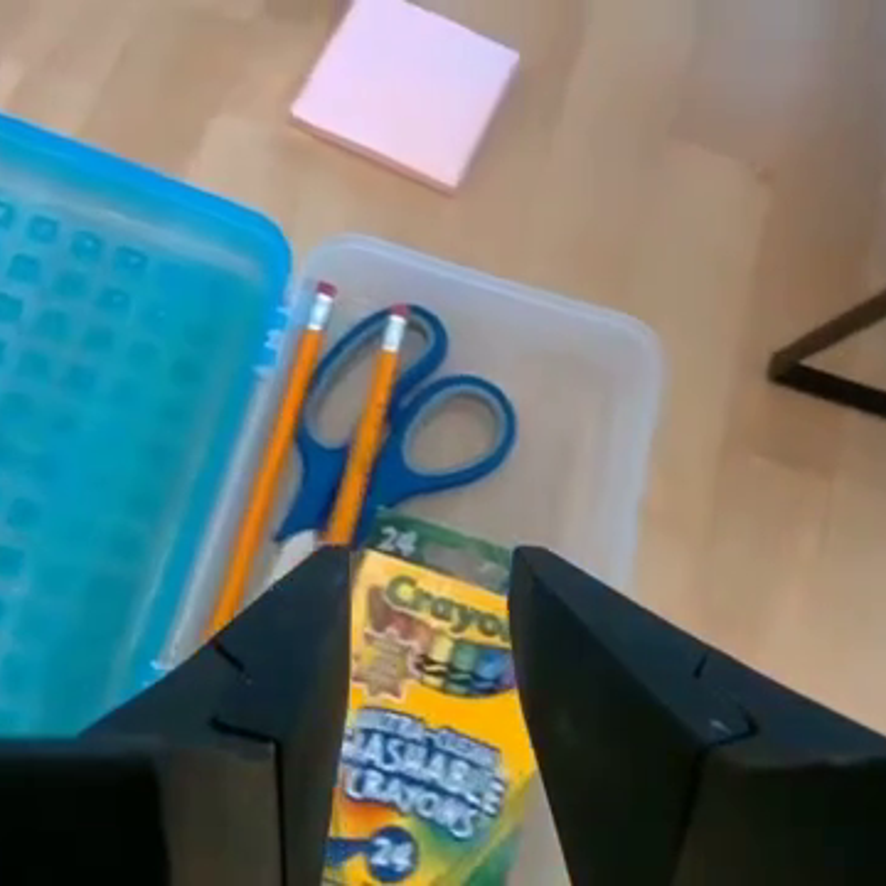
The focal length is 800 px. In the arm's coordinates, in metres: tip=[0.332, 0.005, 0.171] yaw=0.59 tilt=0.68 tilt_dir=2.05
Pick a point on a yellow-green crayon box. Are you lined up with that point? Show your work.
Yellow-green crayon box: pixel (427, 717)
Spot straight below the gripper: (343, 669)
Error right in the picture ≈ 0.023 m
Error up in the picture ≈ -0.016 m
Picture right, in the arm's axes = (cos(yaw), sin(yaw)) = (cos(0.59), sin(0.59)) = (0.831, 0.556)
Picture up, in the arm's axes = (-sin(yaw), cos(yaw)) = (-0.556, 0.831)
Move = error right * picture right + error up * picture up = 0.023 * (0.831, 0.556) + (-0.016) * (-0.556, 0.831) = (0.028, -0.001) m
Goal = tip + move = (0.332, 0.005) + (0.028, -0.001) = (0.360, 0.004) m
Length of the move = sqrt(0.028^2 + (-0.001)^2) = 0.028 m
Lined up (within 0.02 m)? 0.028 >= 0.02, so no
